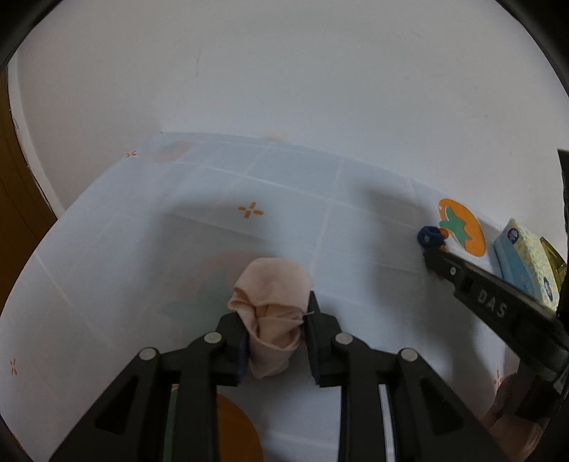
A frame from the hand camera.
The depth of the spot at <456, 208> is 213 millimeters.
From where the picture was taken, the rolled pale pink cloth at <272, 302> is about 92 millimeters away.
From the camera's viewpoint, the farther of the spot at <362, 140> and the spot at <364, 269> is the spot at <362, 140>.
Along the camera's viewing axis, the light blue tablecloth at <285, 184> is 205 millimeters out.
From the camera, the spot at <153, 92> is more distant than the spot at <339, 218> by 55 millimeters.
